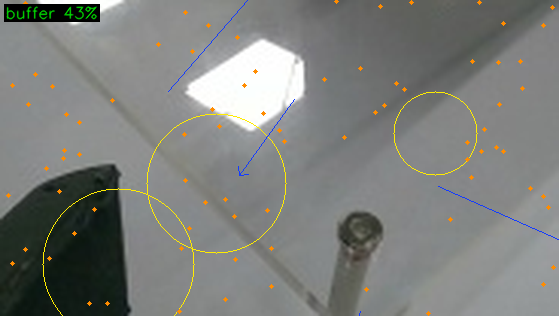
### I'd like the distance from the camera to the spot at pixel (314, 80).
Somewhere near 208 mm.

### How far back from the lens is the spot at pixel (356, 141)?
About 201 mm.

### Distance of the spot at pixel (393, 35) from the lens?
About 223 mm.

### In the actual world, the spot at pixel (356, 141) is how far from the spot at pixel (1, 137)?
About 101 mm, straight-line.

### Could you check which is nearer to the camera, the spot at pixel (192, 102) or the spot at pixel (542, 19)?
The spot at pixel (192, 102) is nearer.

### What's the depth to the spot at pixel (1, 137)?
Close to 180 mm.

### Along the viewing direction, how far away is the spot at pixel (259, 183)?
About 188 mm from the camera.

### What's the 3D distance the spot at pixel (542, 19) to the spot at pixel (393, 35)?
About 61 mm, straight-line.

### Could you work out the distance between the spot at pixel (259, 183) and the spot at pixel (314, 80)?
About 41 mm apart.

